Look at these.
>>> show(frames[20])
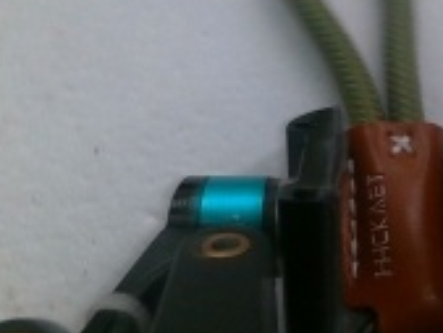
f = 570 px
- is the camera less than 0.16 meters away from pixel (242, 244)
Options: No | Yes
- Yes
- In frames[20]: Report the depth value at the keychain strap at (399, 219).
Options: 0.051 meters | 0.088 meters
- 0.088 meters
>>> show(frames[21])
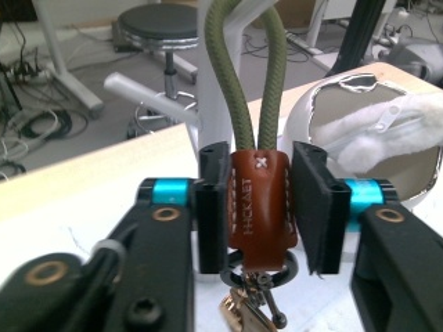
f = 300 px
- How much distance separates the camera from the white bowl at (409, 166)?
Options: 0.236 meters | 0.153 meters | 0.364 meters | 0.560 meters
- 0.236 meters
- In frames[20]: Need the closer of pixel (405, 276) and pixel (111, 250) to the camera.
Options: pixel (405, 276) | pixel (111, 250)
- pixel (405, 276)
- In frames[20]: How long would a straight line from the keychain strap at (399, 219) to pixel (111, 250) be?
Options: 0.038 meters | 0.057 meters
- 0.057 meters
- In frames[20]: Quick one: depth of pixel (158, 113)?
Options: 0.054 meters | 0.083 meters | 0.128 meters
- 0.128 meters
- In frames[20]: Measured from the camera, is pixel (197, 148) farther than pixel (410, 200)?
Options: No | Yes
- Yes
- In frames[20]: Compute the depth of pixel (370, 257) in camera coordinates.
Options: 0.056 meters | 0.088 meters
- 0.088 meters
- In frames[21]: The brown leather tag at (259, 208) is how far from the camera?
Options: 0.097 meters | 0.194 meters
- 0.097 meters
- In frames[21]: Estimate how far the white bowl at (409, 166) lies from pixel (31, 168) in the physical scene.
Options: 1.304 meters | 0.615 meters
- 1.304 meters
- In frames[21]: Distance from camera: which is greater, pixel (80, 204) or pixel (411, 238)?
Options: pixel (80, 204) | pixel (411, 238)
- pixel (80, 204)
